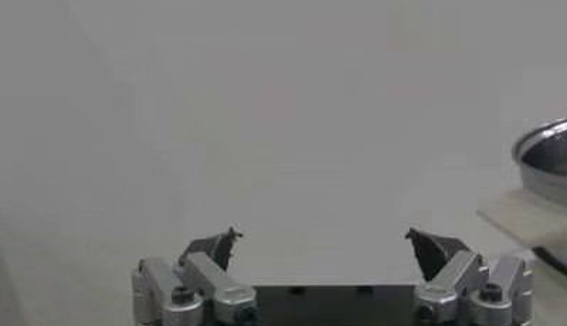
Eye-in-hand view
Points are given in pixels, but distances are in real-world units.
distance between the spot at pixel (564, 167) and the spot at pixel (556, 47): 10.8 inches.
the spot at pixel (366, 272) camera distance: 27.7 inches.
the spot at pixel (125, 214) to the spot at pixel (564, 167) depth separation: 10.4 inches.
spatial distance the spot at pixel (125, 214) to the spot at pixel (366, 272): 14.3 inches.
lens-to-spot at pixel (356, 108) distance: 25.2 inches.
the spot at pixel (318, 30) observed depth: 24.2 inches.
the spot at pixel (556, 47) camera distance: 24.1 inches.
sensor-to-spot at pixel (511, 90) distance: 24.7 inches.
